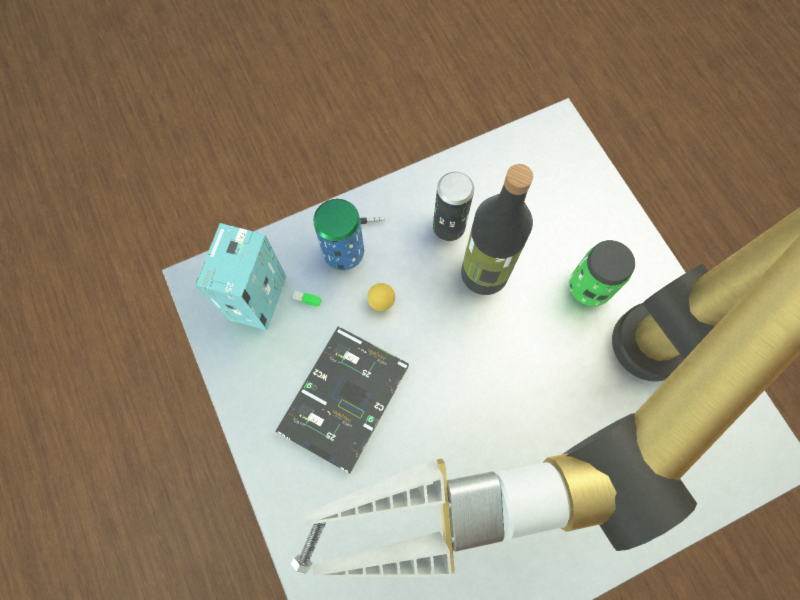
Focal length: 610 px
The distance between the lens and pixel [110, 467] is 163.1 centimeters.
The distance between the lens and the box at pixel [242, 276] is 79.8 centimeters.
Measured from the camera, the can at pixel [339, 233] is 85.8 centimeters away.
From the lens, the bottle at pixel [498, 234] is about 76.7 centimeters away.
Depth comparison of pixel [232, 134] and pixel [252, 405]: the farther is pixel [232, 134].
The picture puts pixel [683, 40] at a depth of 206.8 centimeters.
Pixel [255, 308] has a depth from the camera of 85.5 centimeters.
